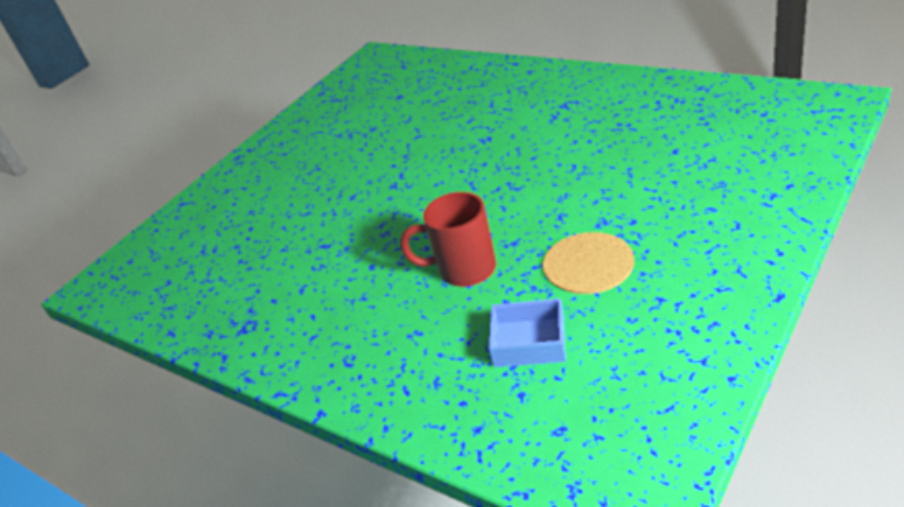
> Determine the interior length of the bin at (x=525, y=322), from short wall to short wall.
68 millimeters.
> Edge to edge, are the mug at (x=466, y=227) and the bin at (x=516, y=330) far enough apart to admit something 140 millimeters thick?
No.
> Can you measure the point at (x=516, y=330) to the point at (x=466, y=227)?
124 millimeters.
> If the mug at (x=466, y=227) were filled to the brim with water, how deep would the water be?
82 millimeters.
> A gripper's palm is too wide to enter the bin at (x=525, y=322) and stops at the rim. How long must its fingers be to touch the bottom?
26 millimeters.
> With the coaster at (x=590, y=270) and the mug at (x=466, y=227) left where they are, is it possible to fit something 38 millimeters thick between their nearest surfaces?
Yes.
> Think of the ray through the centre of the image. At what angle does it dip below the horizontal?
38°.
